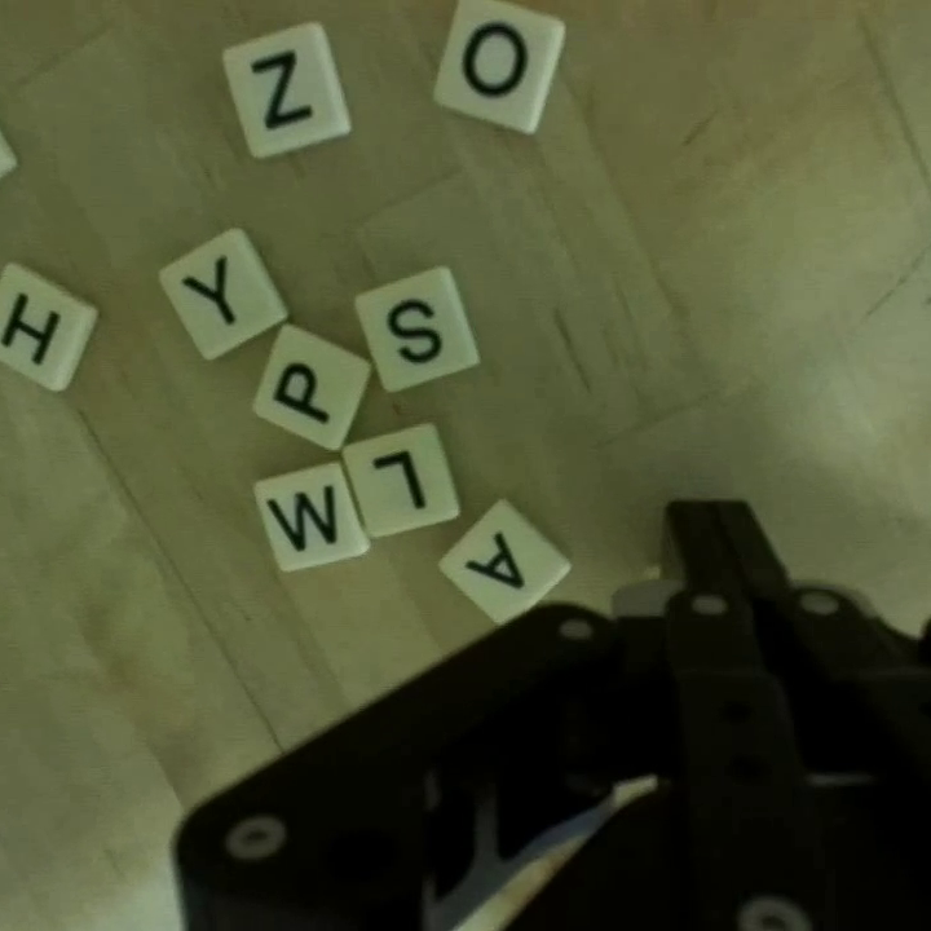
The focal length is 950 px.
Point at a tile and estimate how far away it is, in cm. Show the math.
Position in the image: (281, 66)
Edge pixels: (236, 106), (338, 75)
Span in the image = sqrt((338 - 236)^2 + (106 - 75)^2) = 107 px
Physical span ≈ 1.9 cm
Distance = focal length * physical span / span in the image = 950 * 1.9 / 107 = 16.9 cm
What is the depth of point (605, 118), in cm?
16.4
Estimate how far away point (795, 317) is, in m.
0.17
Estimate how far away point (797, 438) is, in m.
0.17
